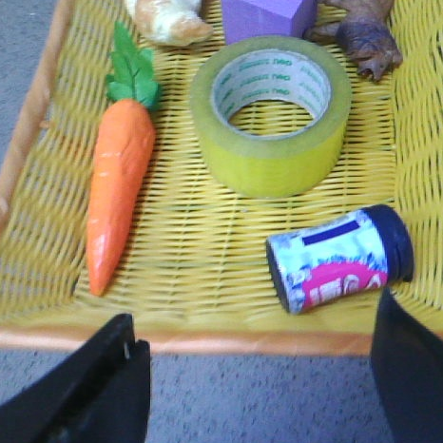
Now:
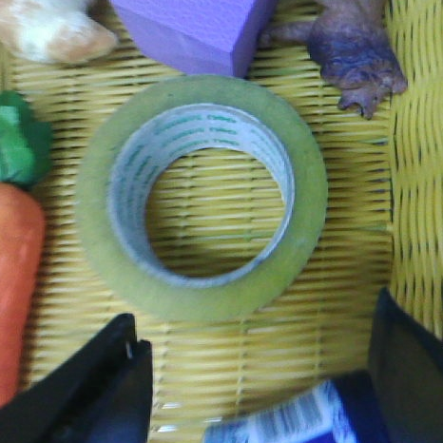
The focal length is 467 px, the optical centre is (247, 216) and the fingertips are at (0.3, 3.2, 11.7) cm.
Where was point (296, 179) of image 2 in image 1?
[331, 85]
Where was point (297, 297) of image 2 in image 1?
[328, 186]
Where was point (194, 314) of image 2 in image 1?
[265, 153]
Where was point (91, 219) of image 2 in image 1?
[200, 104]
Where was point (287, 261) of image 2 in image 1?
[326, 127]
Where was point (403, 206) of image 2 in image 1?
[402, 130]
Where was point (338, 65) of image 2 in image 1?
[357, 42]
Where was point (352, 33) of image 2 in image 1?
[365, 22]
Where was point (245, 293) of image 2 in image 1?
[298, 143]
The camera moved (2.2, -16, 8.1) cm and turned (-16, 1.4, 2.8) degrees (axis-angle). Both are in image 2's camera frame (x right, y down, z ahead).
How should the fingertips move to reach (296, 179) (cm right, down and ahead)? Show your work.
Match in image 1: (331, 85)
Lens distortion: small
Without the rotation = (331, 85) rotated by (16, -1.4, -2.8) degrees = (319, -76)
Shift in y = -76 − 179 = -255 px
Pixels from centre = -76 − 216 = -292 px
Depth = (focal length × move down − pixels from centre × move ahead) ÷ shift = (467 × (-16) − (-292) × 8.1) ÷ (-255) = (-7472 − (-2365.2)) ÷ (-255) = -5106.8 ÷ (-255) = 20.0 cm
Right of the camera = (x − centre x) × depth ÷ focal length = (296 − 247) × 20.0 ÷ 467 = 2.1 cm
Down from the camera = (y − centre y) × depth ÷ focal length = (179 − 216) × 20.0 ÷ 467 = -1.6 cm
From the fingertips = (right, down, depth) − fingertips = (2.1, -1.6, 20.0) − (0.3, 3.2, 11.7) = (1.8, -4.8, 8.3) cm
Between the fingers? no
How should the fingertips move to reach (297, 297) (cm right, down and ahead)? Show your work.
Match in image 1: (328, 186)
Lens distortion: small
Without the rotation = (328, 186) rotated by (16, -1.4, -2.8) degrees = (316, 45)
Shift in y = 45 − 297 = -252 px
Pixels from centre = 45 − 216 = -171 px
Depth = (focal length × move down − pixels from centre × move ahead) ÷ shift = (467 × (-16) − (-171) × 8.1) ÷ (-252) = (-7472 − (-1385.1)) ÷ (-252) = -6086.9 ÷ (-252) = 24.2 cm
Right of the camera = (x − centre x) × depth ÷ focal length = (297 − 247) × 24.2 ÷ 467 = 2.6 cm
Down from the camera = (y − centre y) × depth ÷ focal length = (297 − 216) × 24.2 ÷ 467 = 4.2 cm
From the fingertips = (right, down, depth) − fingertips = (2.6, 4.2, 24.2) − (0.3, 3.2, 11.7) = (2.3, 1.0, 12.5) cm
Between the fingers? no
